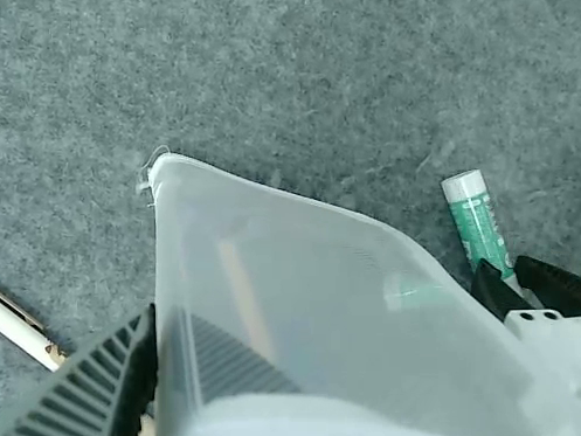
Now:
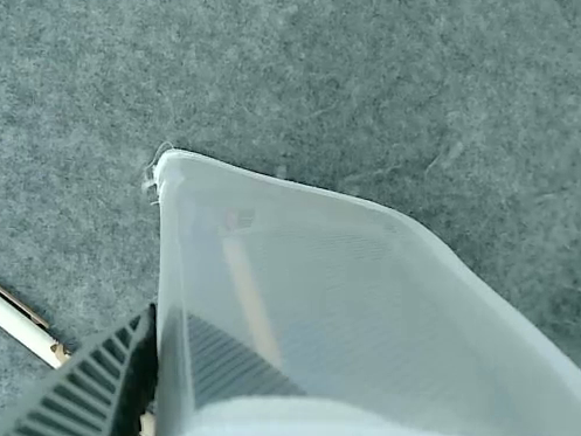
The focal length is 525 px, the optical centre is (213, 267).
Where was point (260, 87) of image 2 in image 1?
[251, 87]
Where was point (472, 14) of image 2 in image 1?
[462, 13]
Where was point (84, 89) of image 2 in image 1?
[77, 91]
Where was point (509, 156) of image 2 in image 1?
[500, 153]
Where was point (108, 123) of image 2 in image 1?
[100, 124]
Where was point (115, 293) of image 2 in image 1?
[109, 294]
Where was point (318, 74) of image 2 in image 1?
[309, 74]
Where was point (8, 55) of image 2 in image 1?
[0, 57]
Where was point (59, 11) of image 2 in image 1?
[50, 13]
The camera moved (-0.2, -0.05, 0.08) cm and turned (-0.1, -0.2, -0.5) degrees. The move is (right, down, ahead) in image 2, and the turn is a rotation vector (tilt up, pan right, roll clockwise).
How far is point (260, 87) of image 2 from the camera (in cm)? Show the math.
Same point in image 1: (251, 87)
Lens distortion: small
Without the rotation = (251, 87) rotated by (0.1, 0.2, 0.5) degrees = (254, 86)
Shift in x = 254 - 260 = -6 px, too small to triangulate
Depth by eye ≈ 24.9 cm
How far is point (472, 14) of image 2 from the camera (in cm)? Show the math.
Same point in image 1: (462, 13)
Lens distortion: small
Without the rotation = (462, 13) rotated by (0.1, 0.2, 0.5) degrees = (467, 14)
Shift in x = 467 - 472 = -5 px, too small to triangulate
Depth by eye ≈ 25.2 cm
